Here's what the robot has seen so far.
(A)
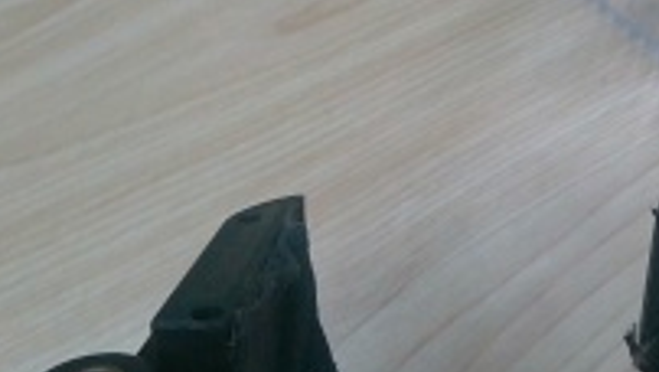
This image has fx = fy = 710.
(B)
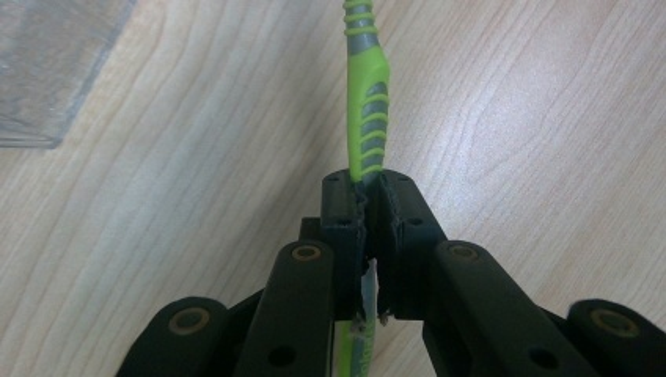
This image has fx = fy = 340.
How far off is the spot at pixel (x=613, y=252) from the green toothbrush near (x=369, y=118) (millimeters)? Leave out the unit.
117
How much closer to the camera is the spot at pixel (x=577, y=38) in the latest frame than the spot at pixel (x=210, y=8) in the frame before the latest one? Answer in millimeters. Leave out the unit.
99
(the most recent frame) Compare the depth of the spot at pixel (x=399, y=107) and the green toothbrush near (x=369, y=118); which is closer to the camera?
green toothbrush near (x=369, y=118)
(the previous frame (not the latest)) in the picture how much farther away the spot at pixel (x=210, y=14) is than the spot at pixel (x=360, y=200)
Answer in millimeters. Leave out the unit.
46
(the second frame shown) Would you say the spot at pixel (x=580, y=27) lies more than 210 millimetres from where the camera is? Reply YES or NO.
NO.
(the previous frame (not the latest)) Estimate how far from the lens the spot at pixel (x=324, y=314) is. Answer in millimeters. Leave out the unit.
165
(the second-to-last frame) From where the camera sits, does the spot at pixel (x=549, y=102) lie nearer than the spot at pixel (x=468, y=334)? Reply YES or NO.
NO.
